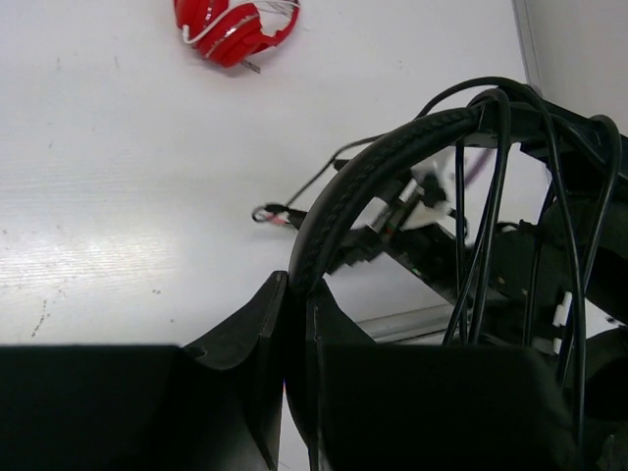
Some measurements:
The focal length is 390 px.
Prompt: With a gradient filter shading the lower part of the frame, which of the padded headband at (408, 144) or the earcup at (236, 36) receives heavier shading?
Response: The padded headband.

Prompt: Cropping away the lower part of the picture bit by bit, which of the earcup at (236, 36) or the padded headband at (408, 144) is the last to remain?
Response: The earcup.

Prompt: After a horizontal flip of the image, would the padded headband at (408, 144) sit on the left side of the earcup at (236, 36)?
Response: Yes.

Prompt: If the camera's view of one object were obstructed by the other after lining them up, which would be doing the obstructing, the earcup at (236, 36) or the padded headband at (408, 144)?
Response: The padded headband.

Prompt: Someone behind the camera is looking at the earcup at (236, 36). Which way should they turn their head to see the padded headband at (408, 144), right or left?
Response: Right.

